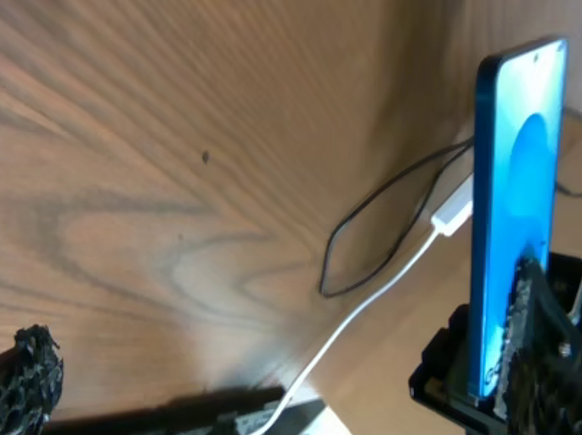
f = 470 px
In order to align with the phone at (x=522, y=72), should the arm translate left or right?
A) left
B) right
B)
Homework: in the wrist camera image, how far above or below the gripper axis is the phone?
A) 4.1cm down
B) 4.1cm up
B)
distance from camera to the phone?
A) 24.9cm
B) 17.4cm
B)
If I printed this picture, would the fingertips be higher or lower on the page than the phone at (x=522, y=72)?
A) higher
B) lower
B)
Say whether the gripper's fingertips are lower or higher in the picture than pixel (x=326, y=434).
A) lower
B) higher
B)
